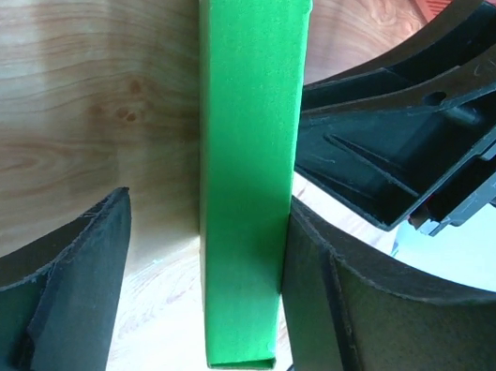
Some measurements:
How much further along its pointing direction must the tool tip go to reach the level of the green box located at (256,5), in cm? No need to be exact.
1
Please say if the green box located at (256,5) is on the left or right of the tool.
right
